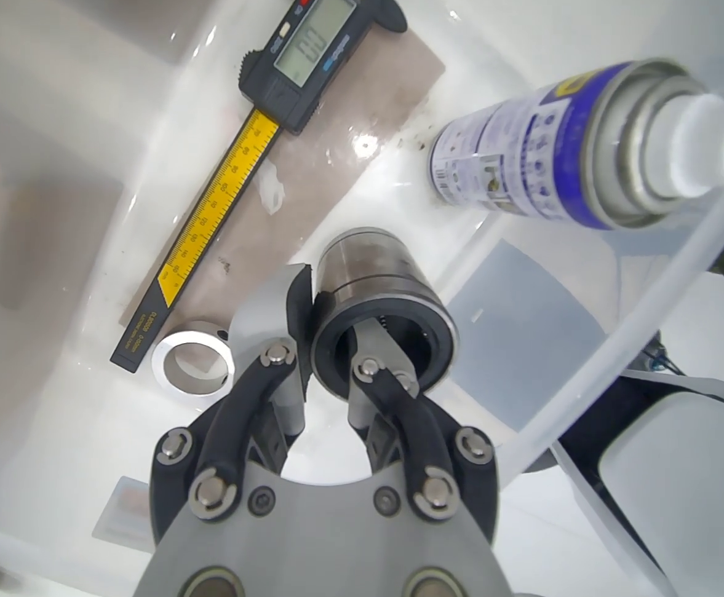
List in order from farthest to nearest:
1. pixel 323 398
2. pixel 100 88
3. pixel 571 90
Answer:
1. pixel 323 398
2. pixel 100 88
3. pixel 571 90

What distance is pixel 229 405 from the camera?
7.8cm

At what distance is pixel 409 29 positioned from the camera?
0.134 meters

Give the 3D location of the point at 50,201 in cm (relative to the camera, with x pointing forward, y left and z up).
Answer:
(12.8, 16.0, 5.0)

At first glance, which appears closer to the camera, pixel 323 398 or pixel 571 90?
pixel 571 90

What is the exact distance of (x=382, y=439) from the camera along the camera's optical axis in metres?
0.088

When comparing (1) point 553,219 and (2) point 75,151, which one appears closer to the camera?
(1) point 553,219

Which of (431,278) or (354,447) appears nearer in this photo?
(431,278)

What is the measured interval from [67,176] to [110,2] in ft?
0.273

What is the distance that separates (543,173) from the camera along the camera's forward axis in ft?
0.283

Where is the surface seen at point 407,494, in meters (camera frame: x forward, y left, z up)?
(0.062, -0.010, -0.041)

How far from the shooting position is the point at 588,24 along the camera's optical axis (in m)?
0.148

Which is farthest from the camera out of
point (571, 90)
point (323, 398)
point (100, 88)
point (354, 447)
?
point (354, 447)

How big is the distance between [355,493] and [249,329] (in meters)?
0.063

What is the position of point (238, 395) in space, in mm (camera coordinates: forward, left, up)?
(81, 35, -28)

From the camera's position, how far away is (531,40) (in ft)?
0.479

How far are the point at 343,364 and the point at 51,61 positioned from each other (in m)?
0.197

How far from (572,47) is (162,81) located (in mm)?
209

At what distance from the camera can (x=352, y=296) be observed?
0.358 ft

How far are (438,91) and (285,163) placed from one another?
0.085 meters

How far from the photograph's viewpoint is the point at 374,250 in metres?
0.135

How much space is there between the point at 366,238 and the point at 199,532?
12.7 cm

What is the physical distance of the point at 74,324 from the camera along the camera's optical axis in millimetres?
151
